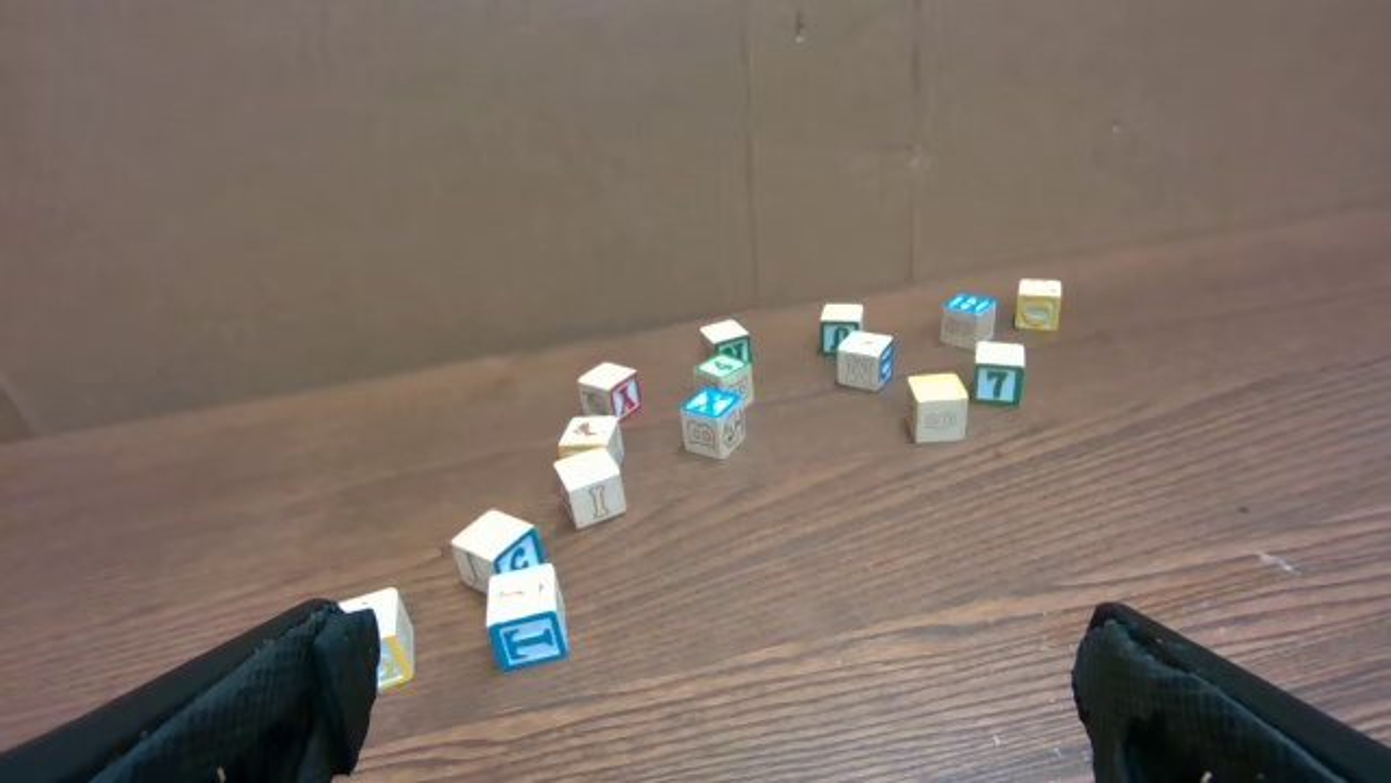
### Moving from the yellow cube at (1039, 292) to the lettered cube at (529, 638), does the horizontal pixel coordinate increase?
No.

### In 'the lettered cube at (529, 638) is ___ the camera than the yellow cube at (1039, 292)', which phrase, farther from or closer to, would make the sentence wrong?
Farther from.

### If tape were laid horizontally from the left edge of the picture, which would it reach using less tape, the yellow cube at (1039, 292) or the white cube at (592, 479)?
The white cube.

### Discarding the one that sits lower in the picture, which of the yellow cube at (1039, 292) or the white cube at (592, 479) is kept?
The yellow cube.

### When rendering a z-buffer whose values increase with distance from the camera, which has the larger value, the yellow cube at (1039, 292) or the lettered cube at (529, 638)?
The yellow cube.

